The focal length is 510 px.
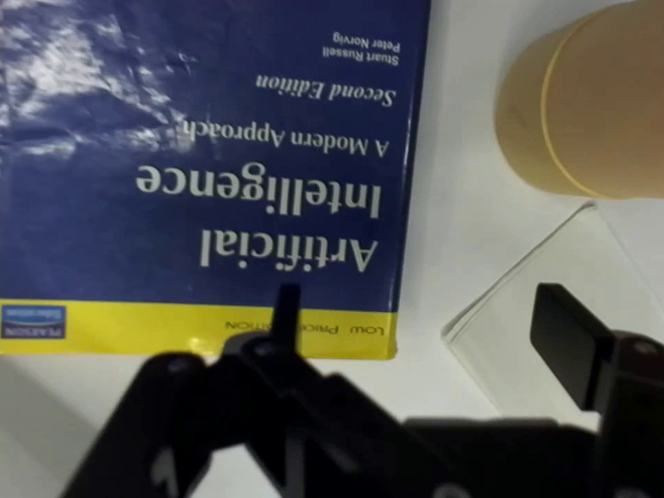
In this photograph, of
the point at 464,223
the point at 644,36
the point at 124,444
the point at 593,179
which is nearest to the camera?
the point at 124,444

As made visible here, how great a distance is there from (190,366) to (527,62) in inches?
9.45

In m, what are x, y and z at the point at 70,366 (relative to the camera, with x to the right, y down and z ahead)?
(-0.135, 0.061, 0.259)

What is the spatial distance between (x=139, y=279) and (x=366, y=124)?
123 millimetres

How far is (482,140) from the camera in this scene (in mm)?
288

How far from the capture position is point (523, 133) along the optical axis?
0.27m

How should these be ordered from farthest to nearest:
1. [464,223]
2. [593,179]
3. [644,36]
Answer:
1. [464,223]
2. [593,179]
3. [644,36]

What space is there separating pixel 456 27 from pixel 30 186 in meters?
0.22

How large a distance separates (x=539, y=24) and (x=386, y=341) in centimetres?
19.5

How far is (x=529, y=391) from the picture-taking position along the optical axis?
31.6cm

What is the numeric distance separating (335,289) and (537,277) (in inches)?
5.43

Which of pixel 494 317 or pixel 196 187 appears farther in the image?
pixel 494 317

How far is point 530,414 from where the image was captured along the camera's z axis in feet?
1.05

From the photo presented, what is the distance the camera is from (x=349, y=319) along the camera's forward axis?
0.24m

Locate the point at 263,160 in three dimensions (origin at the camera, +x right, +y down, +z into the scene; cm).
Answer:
(-3.1, -4.0, 22.7)

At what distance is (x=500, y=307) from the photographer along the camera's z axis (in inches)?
11.99

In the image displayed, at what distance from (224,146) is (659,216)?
0.27 meters

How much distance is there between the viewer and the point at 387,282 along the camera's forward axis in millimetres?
245

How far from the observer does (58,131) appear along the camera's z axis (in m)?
0.21

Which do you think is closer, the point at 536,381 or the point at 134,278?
the point at 134,278

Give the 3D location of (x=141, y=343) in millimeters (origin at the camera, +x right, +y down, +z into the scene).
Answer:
(-85, 42, 224)

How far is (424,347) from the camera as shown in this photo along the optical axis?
0.978 feet

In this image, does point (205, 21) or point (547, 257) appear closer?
point (205, 21)
